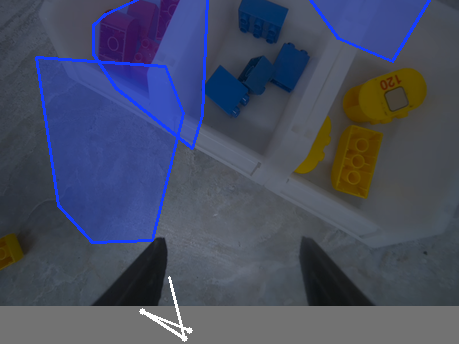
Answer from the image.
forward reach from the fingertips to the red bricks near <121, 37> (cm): 17.6
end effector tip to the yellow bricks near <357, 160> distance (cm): 17.0
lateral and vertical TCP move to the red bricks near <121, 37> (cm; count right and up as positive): -11.9, 8.5
